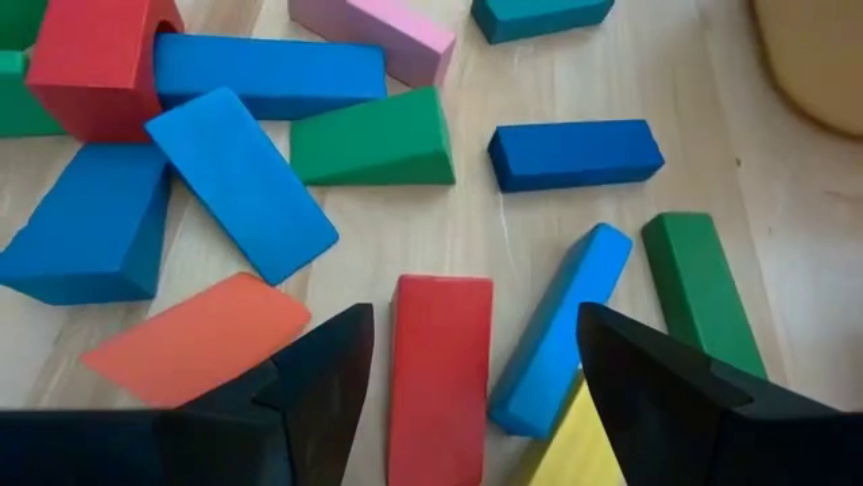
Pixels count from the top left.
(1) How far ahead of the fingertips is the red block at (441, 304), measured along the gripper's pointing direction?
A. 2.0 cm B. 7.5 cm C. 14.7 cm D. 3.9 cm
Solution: A. 2.0 cm
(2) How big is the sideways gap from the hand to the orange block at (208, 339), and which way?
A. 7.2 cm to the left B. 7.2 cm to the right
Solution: A. 7.2 cm to the left
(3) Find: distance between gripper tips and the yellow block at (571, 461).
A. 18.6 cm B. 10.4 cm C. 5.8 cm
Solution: C. 5.8 cm
